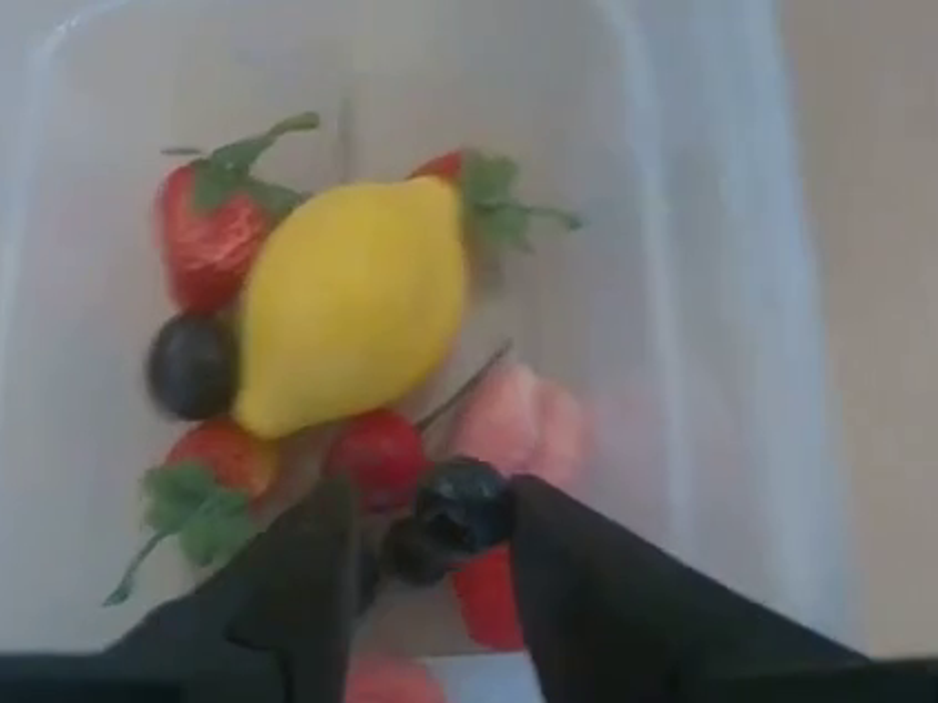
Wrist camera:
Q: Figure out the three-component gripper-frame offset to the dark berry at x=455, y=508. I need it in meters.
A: right: 0.002 meters, up: 0.000 meters and forward: 0.003 meters
